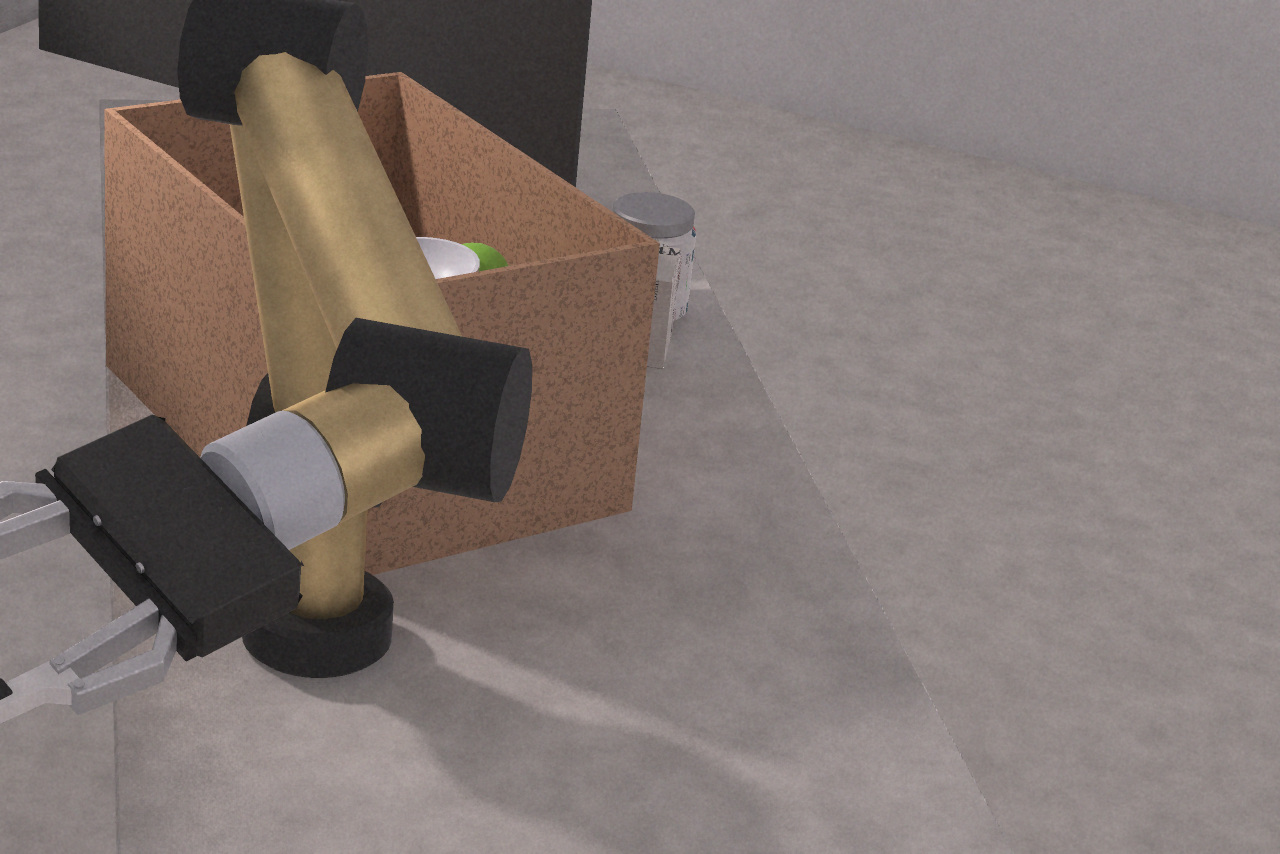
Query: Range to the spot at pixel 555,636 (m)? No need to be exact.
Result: 1.7
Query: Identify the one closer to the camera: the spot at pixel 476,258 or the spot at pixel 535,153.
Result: spot at pixel 476,258
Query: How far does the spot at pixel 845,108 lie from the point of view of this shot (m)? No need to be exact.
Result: 5.3
